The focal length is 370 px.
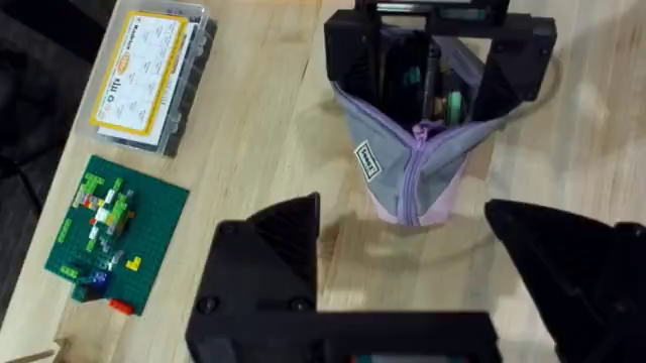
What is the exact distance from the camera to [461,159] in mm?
357

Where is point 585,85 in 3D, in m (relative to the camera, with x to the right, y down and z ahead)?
(0.273, -0.103, 0.377)

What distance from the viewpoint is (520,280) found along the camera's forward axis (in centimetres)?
35.8

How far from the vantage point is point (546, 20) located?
26.7cm

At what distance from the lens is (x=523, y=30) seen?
0.259 meters

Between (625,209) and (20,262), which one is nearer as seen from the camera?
(625,209)

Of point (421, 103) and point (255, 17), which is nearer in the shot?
point (421, 103)

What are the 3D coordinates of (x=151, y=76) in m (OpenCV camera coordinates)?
(-0.209, -0.136, 0.457)

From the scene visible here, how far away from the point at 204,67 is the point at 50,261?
324 millimetres

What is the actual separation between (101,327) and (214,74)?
346 millimetres

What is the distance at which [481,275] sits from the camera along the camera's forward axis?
1.203ft

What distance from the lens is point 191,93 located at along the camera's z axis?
0.474 metres

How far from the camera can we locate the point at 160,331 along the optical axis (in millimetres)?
431

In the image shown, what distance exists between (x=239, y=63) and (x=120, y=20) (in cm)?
21.1

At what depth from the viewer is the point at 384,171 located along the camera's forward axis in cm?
34.8

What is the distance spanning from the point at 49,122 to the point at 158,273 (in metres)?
1.565

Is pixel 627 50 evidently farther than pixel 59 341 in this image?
No

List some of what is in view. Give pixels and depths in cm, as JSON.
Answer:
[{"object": "bag", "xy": [419, 151], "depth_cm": 31.2}]
